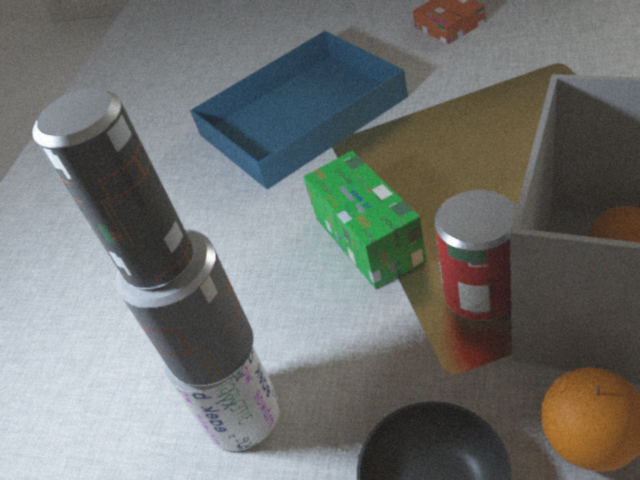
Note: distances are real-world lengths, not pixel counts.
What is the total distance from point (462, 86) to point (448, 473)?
54.4 cm

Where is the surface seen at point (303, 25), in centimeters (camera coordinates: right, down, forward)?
(-2.7, -35.0, 113.0)

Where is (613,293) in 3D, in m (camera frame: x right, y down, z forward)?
(0.220, 0.040, 0.518)

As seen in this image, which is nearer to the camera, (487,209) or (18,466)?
(487,209)

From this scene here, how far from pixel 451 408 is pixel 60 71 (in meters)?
2.441

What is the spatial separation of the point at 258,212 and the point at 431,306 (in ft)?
0.851

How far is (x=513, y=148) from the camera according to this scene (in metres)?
0.823

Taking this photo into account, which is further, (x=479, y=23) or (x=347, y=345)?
(x=479, y=23)

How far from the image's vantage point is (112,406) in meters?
0.689

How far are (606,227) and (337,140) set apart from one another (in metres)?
0.374

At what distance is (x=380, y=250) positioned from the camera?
26.99 inches

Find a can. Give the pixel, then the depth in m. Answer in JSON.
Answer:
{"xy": [115, 185], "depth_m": 0.408}

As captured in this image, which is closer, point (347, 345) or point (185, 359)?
point (185, 359)

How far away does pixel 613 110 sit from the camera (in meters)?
0.627

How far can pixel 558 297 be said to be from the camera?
1.784 feet

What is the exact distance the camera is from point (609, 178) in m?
0.684

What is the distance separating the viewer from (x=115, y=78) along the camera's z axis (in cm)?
113.9

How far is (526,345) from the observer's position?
23.83 inches
